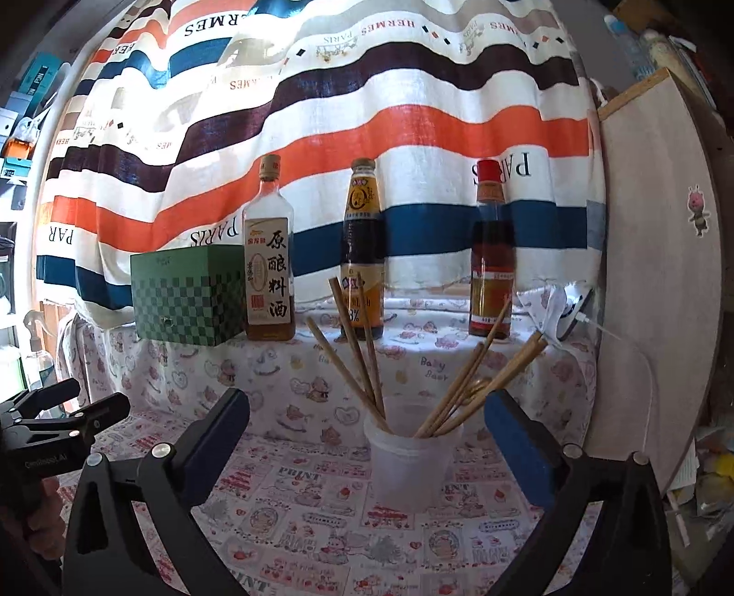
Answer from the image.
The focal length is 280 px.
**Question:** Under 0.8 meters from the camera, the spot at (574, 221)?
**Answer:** yes

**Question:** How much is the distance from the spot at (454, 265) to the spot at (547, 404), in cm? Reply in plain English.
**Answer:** The actual distance between the spot at (454, 265) and the spot at (547, 404) is close to 24.0 centimeters.

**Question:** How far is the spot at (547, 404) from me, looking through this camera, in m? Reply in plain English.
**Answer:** The depth of the spot at (547, 404) is 0.323 meters.

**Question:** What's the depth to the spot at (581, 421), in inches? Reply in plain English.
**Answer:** From where the picture was taken, the spot at (581, 421) is about 12.2 inches away.

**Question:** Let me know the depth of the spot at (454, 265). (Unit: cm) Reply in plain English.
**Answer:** The spot at (454, 265) is at a depth of 36.3 centimeters.

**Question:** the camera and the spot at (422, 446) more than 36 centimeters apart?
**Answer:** no

